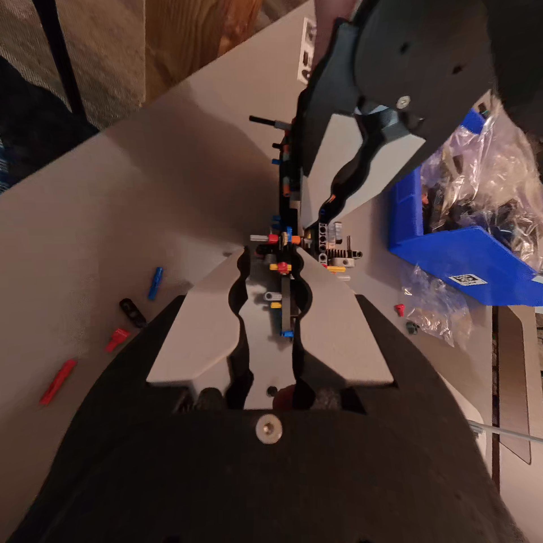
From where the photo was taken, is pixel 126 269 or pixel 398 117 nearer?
pixel 398 117

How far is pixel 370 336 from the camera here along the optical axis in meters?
0.076

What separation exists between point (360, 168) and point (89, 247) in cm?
19.9

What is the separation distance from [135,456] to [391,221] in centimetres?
35.5

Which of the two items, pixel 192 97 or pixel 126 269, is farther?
pixel 192 97

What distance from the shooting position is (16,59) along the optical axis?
2.681 ft

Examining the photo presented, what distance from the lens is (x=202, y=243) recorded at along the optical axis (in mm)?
196

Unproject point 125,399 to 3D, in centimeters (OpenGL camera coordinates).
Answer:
(-3.7, -3.3, -5.8)

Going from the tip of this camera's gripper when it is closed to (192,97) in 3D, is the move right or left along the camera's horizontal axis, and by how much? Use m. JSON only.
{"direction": "left", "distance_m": 0.079}

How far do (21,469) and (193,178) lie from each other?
0.216m

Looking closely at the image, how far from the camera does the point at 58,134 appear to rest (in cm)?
23.9

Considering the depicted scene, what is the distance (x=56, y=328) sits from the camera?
14.0 cm

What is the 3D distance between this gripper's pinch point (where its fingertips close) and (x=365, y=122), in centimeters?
11.4

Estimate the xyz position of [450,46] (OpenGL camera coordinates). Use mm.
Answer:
(78, 99, -100)

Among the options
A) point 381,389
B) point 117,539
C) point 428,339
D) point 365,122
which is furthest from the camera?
point 428,339

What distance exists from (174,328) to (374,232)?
0.300 metres

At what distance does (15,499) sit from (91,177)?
0.633 ft

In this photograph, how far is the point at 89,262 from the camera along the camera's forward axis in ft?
0.510

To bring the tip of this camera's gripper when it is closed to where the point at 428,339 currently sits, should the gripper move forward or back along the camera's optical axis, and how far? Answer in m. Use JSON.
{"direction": "forward", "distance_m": 0.157}

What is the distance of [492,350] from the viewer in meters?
0.380

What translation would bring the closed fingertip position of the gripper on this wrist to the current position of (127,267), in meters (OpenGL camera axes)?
(-0.105, -0.012, -0.013)

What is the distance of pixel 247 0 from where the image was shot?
0.468 meters

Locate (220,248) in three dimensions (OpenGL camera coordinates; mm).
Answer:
(-45, 21, -203)

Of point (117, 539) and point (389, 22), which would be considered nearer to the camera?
point (117, 539)

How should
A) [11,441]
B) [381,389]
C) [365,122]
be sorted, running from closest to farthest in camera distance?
[381,389]
[11,441]
[365,122]

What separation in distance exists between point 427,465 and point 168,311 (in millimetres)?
83

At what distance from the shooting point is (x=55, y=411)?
0.131 m
